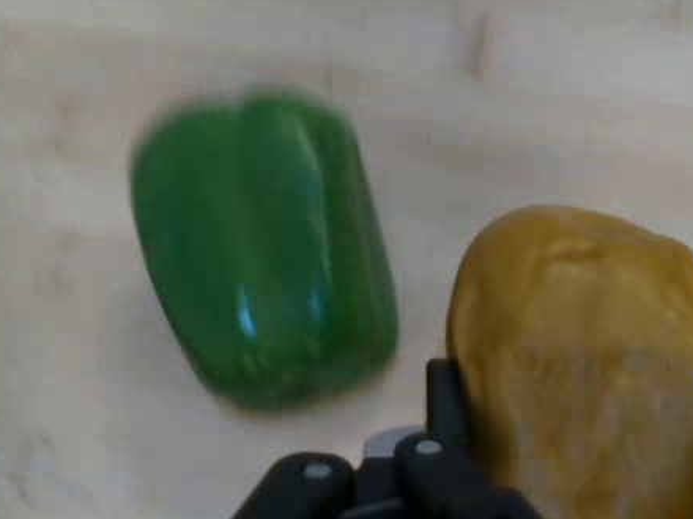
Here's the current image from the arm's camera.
The yellow-brown potato at (586,373) appears at a camera distance of 15 cm.
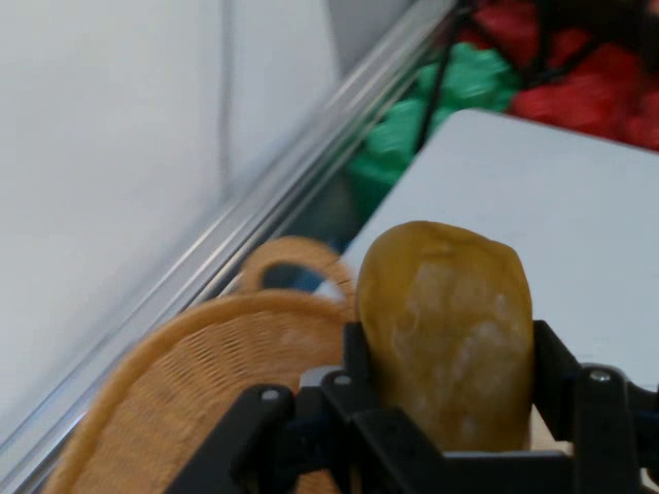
The surface at (186,269) appears at a camera distance of 74 cm.
